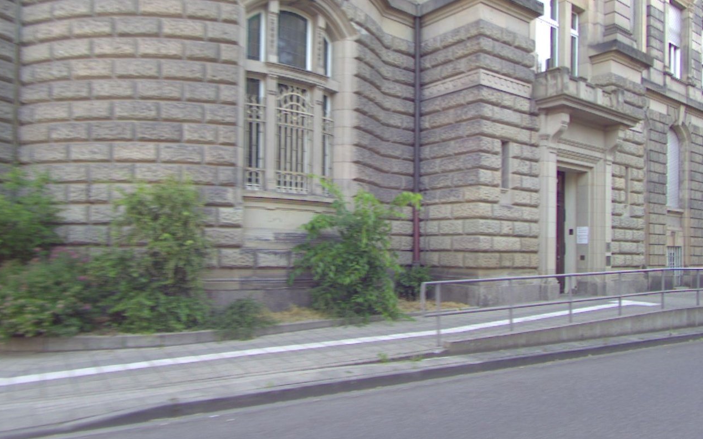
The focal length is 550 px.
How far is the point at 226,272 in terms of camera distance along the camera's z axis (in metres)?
9.33

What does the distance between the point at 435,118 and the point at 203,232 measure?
248 inches

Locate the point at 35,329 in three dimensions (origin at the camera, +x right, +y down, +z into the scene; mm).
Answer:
(-4316, 1442, 7032)

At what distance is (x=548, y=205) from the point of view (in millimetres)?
13457

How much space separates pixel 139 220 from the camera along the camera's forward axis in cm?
774

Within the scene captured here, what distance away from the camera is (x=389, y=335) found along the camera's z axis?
8014mm

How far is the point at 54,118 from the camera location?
9.07m

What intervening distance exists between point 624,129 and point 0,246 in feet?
52.1

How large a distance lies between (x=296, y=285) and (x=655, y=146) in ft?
52.9

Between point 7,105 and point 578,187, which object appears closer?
point 7,105

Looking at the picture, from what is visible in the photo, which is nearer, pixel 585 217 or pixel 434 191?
pixel 434 191

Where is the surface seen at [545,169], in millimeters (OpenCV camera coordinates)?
(4536, -1136, 13415)

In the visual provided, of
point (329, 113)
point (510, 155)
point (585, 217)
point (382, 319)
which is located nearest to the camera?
point (382, 319)

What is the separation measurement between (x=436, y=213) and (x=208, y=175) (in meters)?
5.64

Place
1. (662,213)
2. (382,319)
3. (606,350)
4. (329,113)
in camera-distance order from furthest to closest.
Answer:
1. (662,213)
2. (329,113)
3. (382,319)
4. (606,350)

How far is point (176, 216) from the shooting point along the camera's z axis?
25.9 feet

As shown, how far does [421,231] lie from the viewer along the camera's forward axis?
13.1m

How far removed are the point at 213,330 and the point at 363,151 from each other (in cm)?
533

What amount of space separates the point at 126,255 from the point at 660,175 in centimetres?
1919

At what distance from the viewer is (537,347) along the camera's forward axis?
815 cm

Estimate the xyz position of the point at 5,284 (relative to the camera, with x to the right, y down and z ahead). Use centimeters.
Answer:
(-454, 82, 674)

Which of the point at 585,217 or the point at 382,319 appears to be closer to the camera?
the point at 382,319

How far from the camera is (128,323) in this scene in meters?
7.45
